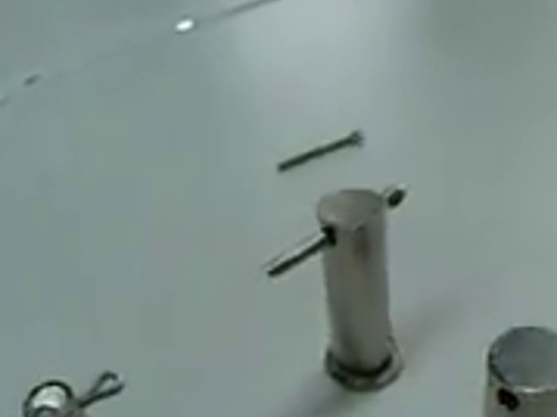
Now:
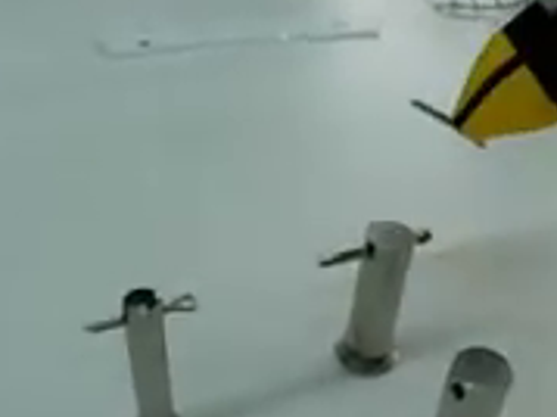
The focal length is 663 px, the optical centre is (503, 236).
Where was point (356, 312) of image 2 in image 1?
[336, 314]
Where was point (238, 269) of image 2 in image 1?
[182, 304]
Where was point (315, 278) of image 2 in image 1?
[271, 291]
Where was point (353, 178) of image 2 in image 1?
[290, 156]
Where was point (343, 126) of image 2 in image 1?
[265, 100]
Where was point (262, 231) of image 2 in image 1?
[201, 249]
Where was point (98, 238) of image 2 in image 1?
[17, 317]
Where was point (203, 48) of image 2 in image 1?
[95, 65]
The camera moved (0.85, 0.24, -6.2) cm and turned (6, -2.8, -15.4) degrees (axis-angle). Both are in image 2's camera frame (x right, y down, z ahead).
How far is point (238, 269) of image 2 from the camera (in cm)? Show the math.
Match in image 1: (182, 304)
Lens distortion: too large to triangulate
Depth ≈ 30.3 cm
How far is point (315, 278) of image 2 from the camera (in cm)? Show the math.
Match in image 1: (271, 291)
Lens distortion: too large to triangulate
Depth ≈ 31.5 cm
